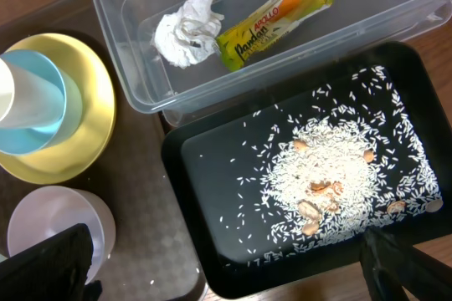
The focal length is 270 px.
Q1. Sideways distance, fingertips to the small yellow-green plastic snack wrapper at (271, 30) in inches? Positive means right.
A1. 2.0

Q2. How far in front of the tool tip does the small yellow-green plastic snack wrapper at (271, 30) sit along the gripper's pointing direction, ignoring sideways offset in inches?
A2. 9.6

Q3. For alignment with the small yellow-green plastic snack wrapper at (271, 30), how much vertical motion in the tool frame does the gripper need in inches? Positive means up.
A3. 2.6

